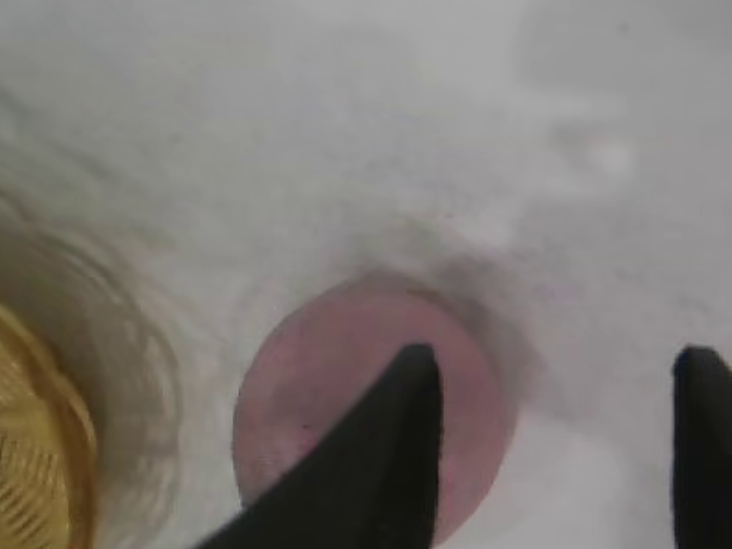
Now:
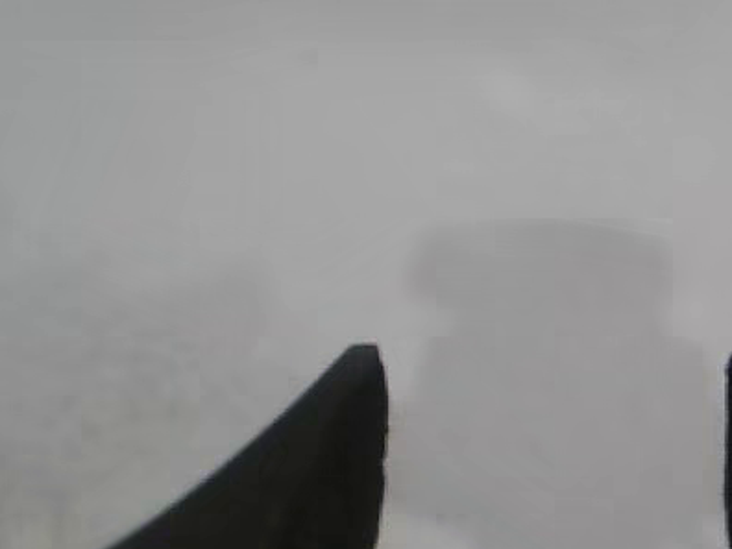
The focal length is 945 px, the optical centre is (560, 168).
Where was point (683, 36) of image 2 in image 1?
out of view
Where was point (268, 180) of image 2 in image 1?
[670, 23]
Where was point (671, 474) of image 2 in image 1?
out of view
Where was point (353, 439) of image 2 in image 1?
on the gripper
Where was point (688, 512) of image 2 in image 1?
out of view
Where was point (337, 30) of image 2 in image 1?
out of view
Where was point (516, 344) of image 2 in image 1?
out of view
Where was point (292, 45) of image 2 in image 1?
out of view
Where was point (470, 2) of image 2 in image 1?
out of view
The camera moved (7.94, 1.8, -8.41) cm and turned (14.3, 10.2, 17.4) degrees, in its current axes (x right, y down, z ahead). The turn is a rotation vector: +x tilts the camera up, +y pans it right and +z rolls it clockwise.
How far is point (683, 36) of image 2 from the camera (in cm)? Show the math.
Same point in image 1: out of view, so can't triangulate
Estimated depth: about 34.4 cm
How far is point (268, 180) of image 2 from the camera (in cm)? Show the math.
Same point in image 1: (670, 23)
Lens distortion: small
With the camera's turn undone = (670, 23) rotated by (-14.3, -10.2, -17.4) degrees = (490, 257)
Disparity in x = 490 - 268 = 222 px
Pixels from centre = 490 - 560 = -70 px
Depth = (focal length * move right - pixels from centre * move ahead) / disparity = (945 * 7.94 - (-70) * (-8.41)) / 222 = (7503.3 - 588.7) / 222 = 6914.6 / 222 = 31.1 cm
